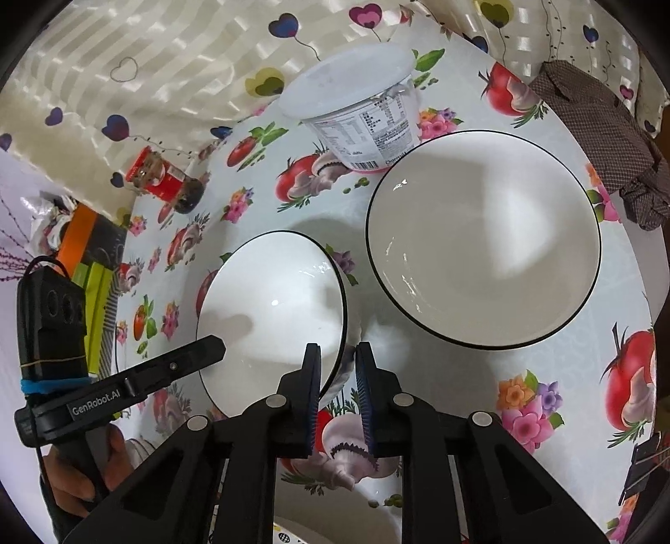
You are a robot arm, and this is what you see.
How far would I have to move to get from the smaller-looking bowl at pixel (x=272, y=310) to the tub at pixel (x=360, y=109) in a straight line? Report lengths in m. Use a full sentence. The vector from the smaller-looking bowl at pixel (x=272, y=310) to the tub at pixel (x=360, y=109) has a length of 0.149 metres.
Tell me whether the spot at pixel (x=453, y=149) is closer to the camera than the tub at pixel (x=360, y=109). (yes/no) yes
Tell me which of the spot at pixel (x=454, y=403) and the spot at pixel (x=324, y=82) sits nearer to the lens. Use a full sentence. Looking at the spot at pixel (x=454, y=403) and the spot at pixel (x=324, y=82), the camera sits closer to the spot at pixel (x=454, y=403).
